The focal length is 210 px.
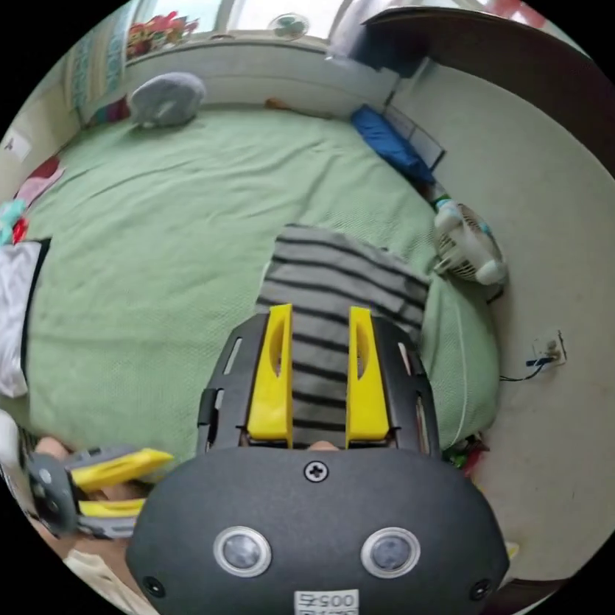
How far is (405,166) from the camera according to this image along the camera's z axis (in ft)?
2.356

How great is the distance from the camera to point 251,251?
410 millimetres

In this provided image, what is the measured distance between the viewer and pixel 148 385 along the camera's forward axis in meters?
0.271

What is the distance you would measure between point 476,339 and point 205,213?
77.0cm

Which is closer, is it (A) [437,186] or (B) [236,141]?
(B) [236,141]

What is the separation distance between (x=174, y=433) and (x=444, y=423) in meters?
0.530

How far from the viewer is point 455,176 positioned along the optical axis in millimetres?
657

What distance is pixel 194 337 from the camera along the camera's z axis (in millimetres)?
318

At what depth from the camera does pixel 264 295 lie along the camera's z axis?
335 mm

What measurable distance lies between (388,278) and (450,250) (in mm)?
309

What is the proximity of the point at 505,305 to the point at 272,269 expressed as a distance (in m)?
0.751

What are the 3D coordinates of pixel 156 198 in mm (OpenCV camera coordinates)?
(-416, -297, 437)

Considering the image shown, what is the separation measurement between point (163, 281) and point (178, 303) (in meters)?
0.064

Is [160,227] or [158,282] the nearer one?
[158,282]

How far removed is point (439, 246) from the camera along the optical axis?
52.7 centimetres

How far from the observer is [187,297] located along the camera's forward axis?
1.132 ft

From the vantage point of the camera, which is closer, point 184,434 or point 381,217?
point 184,434

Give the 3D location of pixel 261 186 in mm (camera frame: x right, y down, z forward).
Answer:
(-132, -337, 519)

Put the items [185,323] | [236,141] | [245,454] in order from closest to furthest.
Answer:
1. [245,454]
2. [185,323]
3. [236,141]

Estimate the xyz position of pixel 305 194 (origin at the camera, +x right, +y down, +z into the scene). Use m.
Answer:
(-0.010, -0.320, 0.535)

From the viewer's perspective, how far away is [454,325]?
436mm

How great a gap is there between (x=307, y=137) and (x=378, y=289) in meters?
0.853

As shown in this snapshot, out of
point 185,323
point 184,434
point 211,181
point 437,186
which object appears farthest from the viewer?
point 437,186
